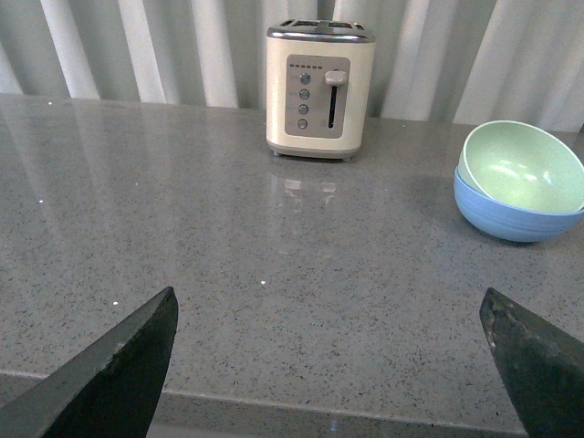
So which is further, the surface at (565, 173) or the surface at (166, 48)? It's the surface at (166, 48).
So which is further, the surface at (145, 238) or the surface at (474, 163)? It's the surface at (474, 163).
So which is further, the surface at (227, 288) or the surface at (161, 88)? It's the surface at (161, 88).
